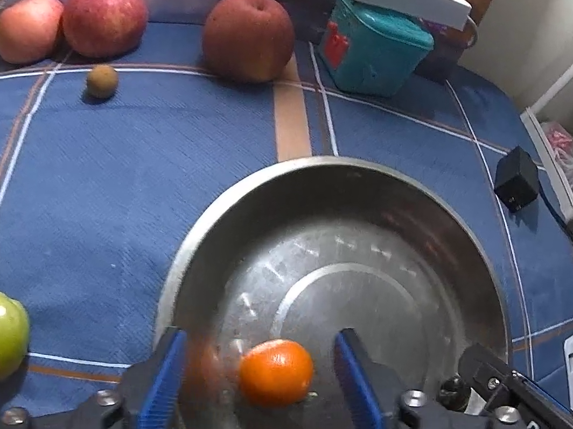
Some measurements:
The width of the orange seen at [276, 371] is 3.6 cm.
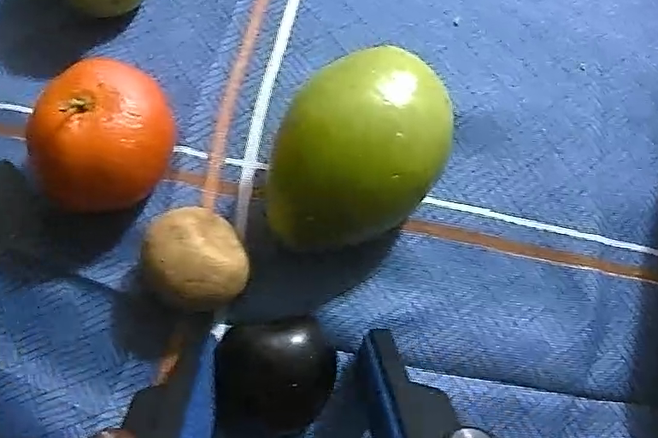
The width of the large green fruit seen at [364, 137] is 3.6 cm.
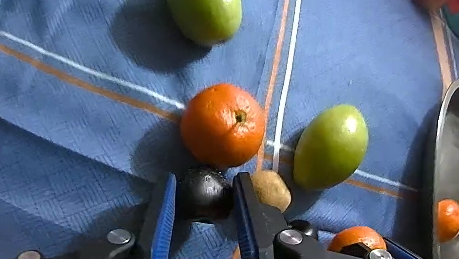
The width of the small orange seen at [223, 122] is 3.7 cm.
